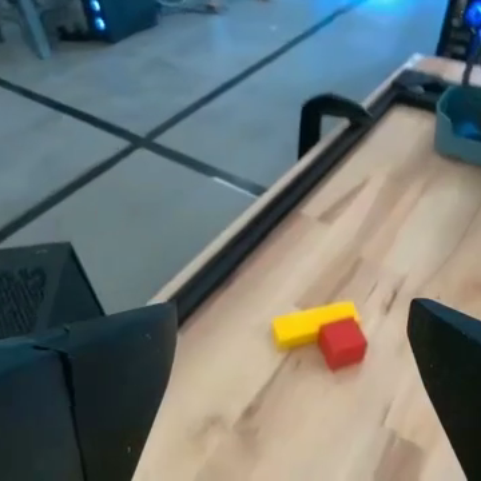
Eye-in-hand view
1. To keep the yellow bar in view, which half of the photo should you cover, the left or right?
left
2. To centre the yellow bar in the shot, which way should the camera pan, left or right?
right
